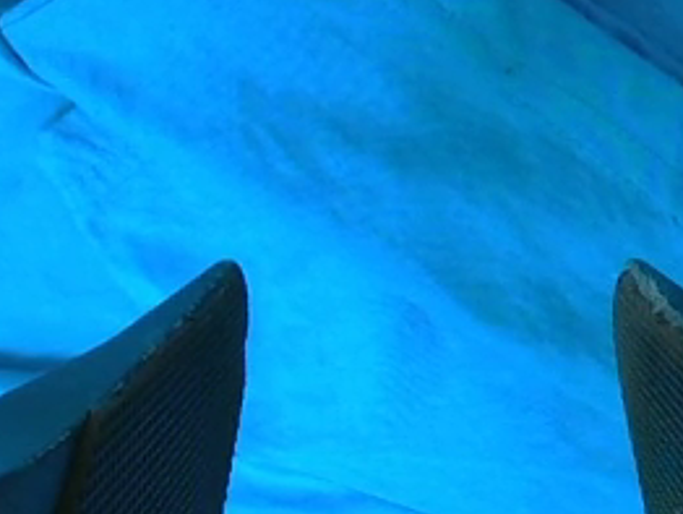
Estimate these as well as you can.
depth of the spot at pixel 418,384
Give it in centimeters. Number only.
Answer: 21.8
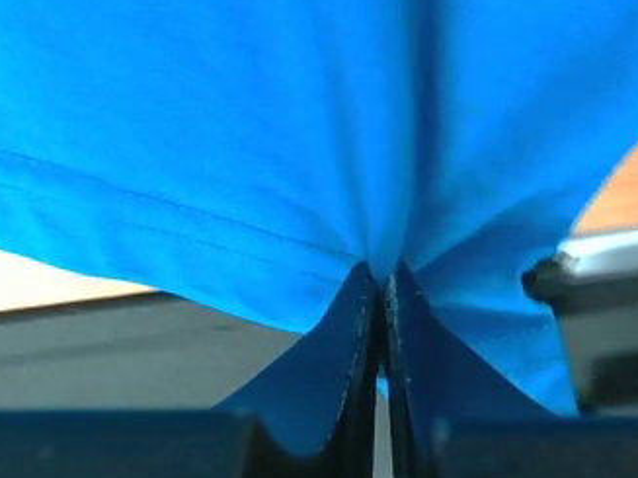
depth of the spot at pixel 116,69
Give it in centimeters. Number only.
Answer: 12.7
